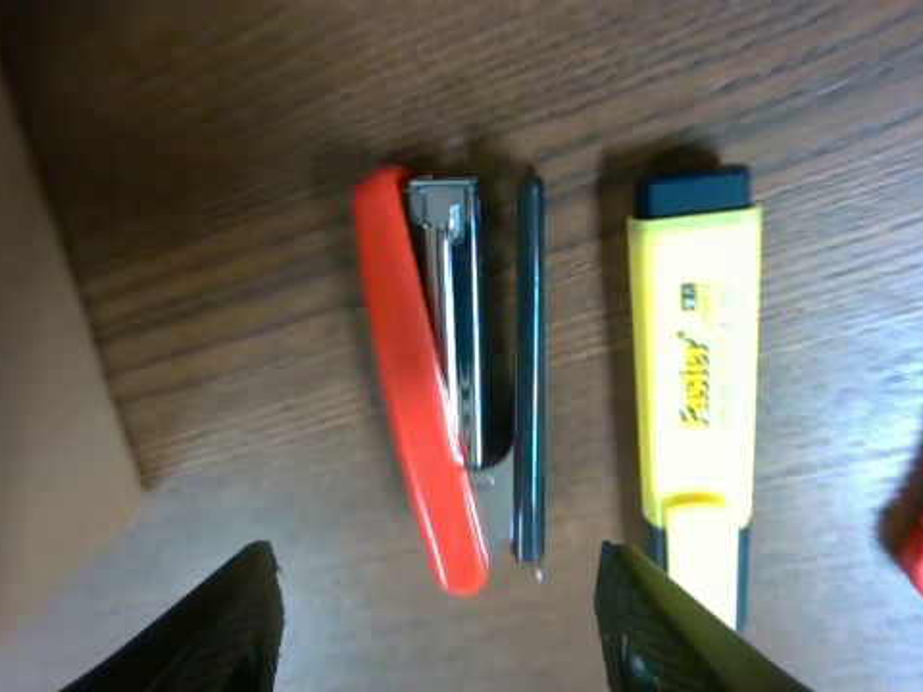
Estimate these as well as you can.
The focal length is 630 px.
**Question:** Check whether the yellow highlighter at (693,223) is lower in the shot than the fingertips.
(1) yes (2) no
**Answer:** 2

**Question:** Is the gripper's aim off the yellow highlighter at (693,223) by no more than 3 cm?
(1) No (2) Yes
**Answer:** 1

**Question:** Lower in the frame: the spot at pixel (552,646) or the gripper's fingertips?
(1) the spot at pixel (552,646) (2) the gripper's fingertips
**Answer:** 1

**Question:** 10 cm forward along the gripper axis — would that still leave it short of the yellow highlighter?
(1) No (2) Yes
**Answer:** 1

